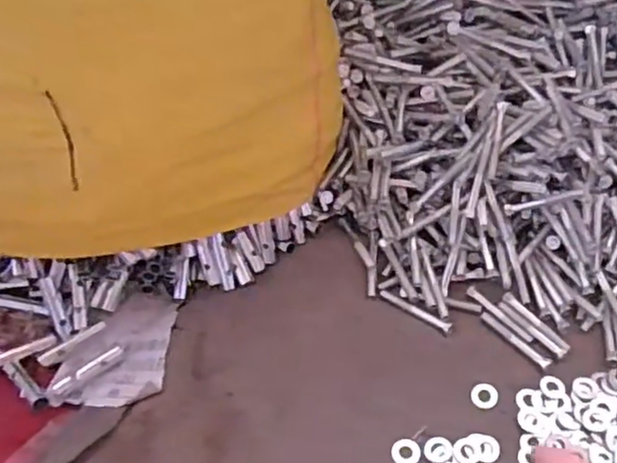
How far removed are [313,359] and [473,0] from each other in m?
0.33

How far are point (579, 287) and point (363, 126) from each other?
199mm

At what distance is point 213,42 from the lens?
1.365 feet

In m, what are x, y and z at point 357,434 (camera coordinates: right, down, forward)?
(0.028, 0.119, 0.354)

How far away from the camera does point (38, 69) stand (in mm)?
388

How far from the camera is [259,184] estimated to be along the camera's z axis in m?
0.44

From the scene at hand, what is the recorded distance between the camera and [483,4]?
0.52 metres

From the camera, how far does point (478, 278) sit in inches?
16.89

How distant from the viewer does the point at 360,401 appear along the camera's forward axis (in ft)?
1.21

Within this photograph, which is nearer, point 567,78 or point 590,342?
point 590,342

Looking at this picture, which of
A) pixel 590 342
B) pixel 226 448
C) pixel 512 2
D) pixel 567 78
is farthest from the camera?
pixel 512 2

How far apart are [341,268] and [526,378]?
0.495 ft

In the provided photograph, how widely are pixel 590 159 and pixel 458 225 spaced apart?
0.339 ft

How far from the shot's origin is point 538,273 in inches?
16.70

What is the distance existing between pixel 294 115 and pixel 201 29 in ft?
0.24

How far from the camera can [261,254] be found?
454 millimetres

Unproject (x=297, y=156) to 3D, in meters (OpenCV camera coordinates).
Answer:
(-0.005, -0.050, 0.441)

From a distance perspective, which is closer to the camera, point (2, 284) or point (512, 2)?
point (2, 284)

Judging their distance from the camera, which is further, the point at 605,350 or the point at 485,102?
the point at 485,102

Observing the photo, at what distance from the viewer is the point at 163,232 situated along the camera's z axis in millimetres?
434

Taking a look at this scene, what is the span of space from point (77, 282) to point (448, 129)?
0.28 meters

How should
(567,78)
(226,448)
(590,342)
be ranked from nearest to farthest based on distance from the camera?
(226,448) → (590,342) → (567,78)

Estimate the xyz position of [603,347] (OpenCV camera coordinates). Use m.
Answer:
(0.198, 0.076, 0.385)
